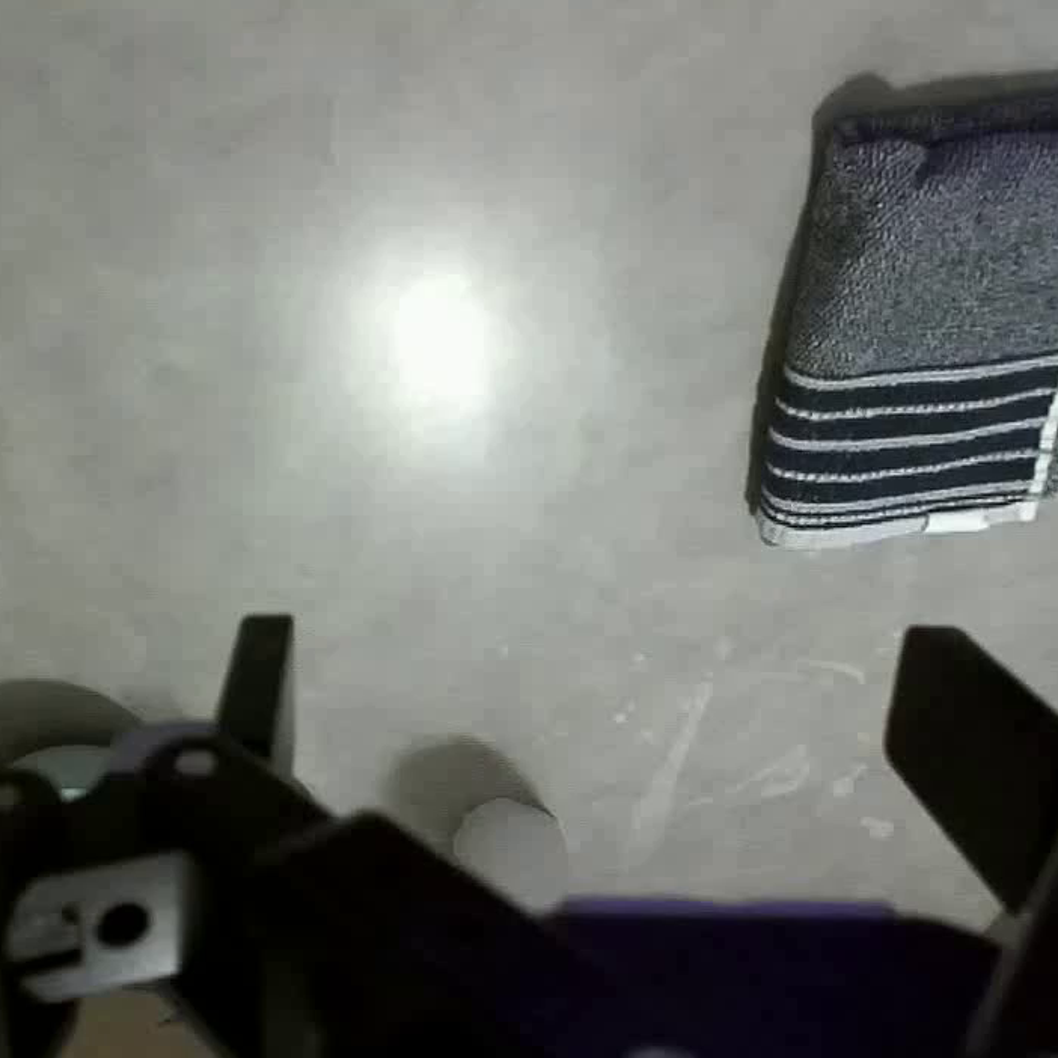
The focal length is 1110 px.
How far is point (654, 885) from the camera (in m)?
0.903
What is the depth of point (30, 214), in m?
0.532
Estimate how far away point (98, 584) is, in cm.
65.9
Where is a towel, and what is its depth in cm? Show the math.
Position in the image: (941, 273)
Edges: (945, 534), (1044, 71)
Span in pixels = √((1044 - 945)² + (534 - 71)²) = 473 px
Real span ≈ 25.6 cm
Distance from the camera = focal length · real span / span in pixels = 1110 · 25.6 / 473 = 60.1 cm
